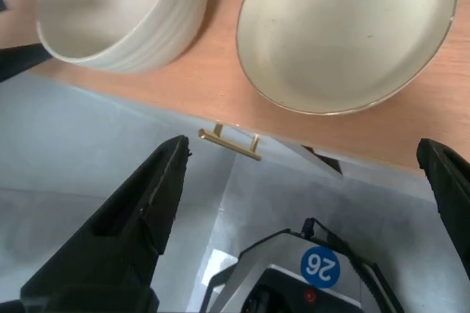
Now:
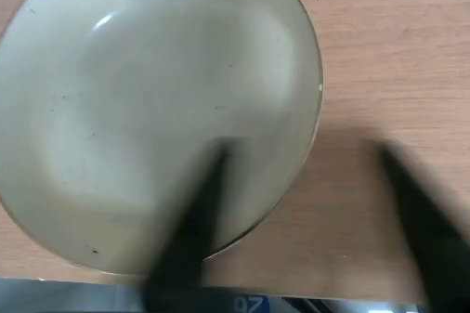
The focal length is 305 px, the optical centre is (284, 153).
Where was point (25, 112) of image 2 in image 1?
[252, 20]
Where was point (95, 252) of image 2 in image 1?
[279, 102]
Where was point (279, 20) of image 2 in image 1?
out of view
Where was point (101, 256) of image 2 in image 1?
[282, 106]
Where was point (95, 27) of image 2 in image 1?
out of view
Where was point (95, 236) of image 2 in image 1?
[279, 96]
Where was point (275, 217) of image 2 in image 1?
[393, 109]
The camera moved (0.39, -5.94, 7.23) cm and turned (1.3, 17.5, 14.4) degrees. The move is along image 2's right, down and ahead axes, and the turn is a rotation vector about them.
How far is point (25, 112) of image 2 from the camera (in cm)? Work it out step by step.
Match in image 1: (252, 20)
Lens distortion: small
Without the rotation = (252, 20) rotated by (-1.3, -17.5, -14.4) degrees = (117, 41)
Parallax in x = 117 - 25 = 92 px
Pixels from centre = 117 - 284 = -167 px
Depth = (focal length * move right - pixels from centre * move ahead) / parallax = (305 * 0.39 - (-167) * 7.23) / 92 = (118.95 - (-1207.41)) / 92 = 1326.36 / 92 = 14.4 cm
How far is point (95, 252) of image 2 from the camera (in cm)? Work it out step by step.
Match in image 1: (279, 102)
Lens distortion: small
Without the rotation = (279, 102) rotated by (-1.3, -17.5, -14.4) degrees = (171, 121)
Parallax in y = 121 - 252 = -131 px
Pixels from centre = 121 - 153 = -32 px
Depth = (focal length * move down - pixels from centre * move ahead) / parallax = (305 * (-5.94) - (-32) * 7.23) / (-131) = (-1811.7 - (-231.36)) / (-131) = -1580.34 / (-131) = 12.1 cm
